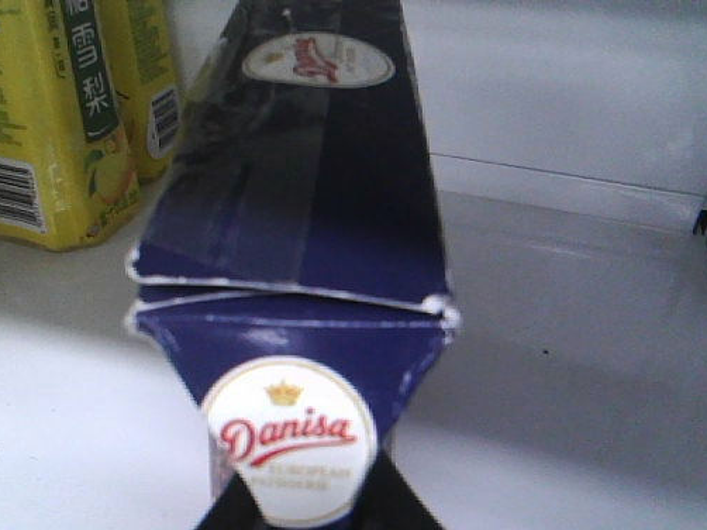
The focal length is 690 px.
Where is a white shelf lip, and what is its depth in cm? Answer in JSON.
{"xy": [654, 207], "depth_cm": 33.4}
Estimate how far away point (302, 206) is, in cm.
9.5
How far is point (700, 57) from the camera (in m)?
0.293
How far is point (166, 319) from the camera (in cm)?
8.4
